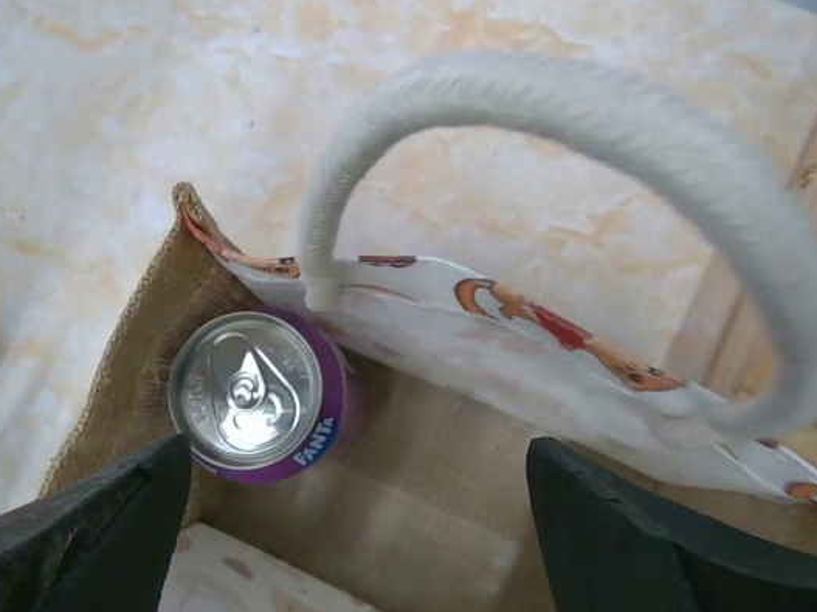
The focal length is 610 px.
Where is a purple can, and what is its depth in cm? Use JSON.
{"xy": [267, 394], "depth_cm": 20.5}
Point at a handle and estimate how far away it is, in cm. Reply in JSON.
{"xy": [608, 113], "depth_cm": 7.0}
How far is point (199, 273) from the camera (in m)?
0.195
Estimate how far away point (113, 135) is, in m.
0.349
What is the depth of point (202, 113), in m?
0.346
